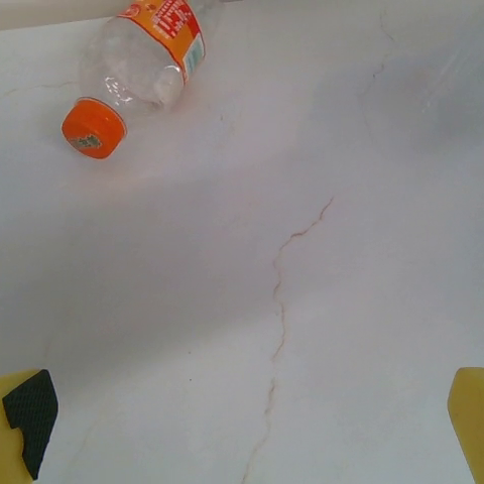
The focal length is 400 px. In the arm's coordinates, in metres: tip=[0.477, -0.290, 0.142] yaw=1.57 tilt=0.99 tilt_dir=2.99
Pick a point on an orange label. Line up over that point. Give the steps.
Orange label: at (168, 20)
Where the gripper would land: (197, 431)
Error right in the picture ≈ -0.037 m
Error up in the picture ≈ 0.222 m
Picture right, in the arm's axes = (cos(yaw), sin(yaw)) = (cos(1.57), sin(1.57)) = (0.001, 1.000)
Picture up, in the arm's axes = (-sin(yaw), cos(yaw)) = (-1.000, 0.001)
Move = error right × picture right + error up × picture up = -0.037 × (0.001, 1.000) + 0.222 × (-1.000, 0.001) = (-0.222, -0.037) m
Target = tip + move = (0.477, -0.290) + (-0.222, -0.037) = (0.255, -0.327) m
Length of the move = √((-0.222)² + (-0.037)²) = 0.225 m
Lined up to begin with (within 0.02 m)? 0.225 ≥ 0.02, so no
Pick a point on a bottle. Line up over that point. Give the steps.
Bottle: at (137, 66)
Where the gripper would land: (197, 431)
Error right in the picture ≈ -0.052 m
Error up in the picture ≈ 0.190 m
Picture right, in the arm's axes = (cos(yaw), sin(yaw)) = (cos(1.57), sin(1.57)) = (0.001, 1.000)
Picture up, in the arm's axes = (-sin(yaw), cos(yaw)) = (-1.000, 0.001)
Move = error right × picture right + error up × picture up = -0.052 × (0.001, 1.000) + 0.190 × (-1.000, 0.001) = (-0.190, -0.052) m
Target = tip + move = (0.477, -0.290) + (-0.190, -0.052) = (0.287, -0.342) m
Length of the move = √((-0.190)² + (-0.052)²) = 0.197 m
Lined up to begin with (within 0.02 m)? 0.197 ≥ 0.02, so no
